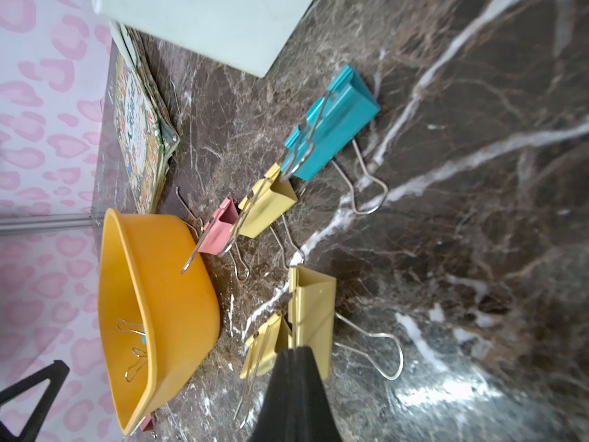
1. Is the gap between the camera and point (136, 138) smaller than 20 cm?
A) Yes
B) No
B) No
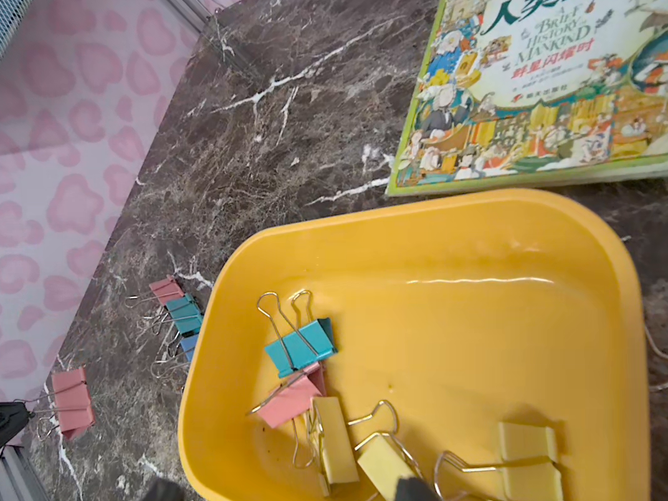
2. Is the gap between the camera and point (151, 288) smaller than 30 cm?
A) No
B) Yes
A) No
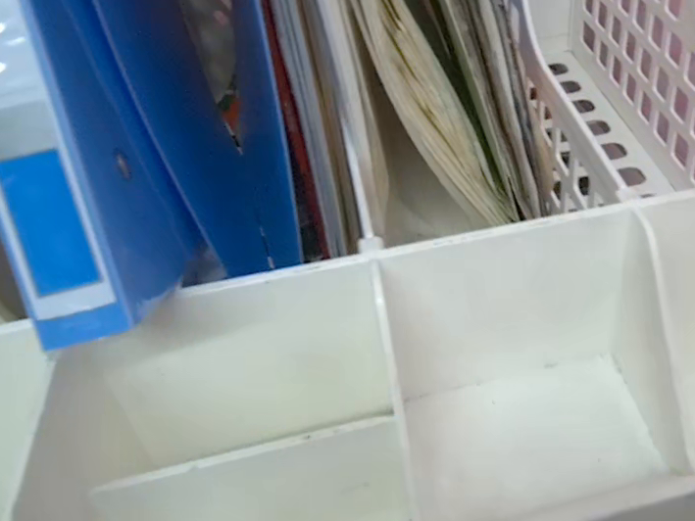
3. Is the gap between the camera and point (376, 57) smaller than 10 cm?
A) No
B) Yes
A) No
